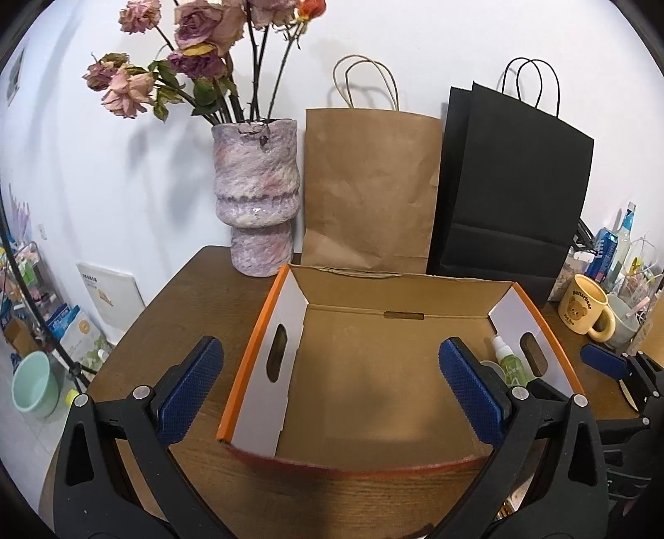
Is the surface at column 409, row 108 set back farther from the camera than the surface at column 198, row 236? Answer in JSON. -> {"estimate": false}
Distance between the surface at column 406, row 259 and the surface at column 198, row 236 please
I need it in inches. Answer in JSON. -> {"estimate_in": 16.7}
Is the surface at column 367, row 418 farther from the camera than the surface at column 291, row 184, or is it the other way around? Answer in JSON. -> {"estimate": "surface at column 291, row 184"}
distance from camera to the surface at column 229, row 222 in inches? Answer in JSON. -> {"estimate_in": 13.3}
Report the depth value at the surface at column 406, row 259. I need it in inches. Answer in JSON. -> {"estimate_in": 15.1}
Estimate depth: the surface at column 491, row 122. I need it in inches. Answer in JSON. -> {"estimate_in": 9.6}
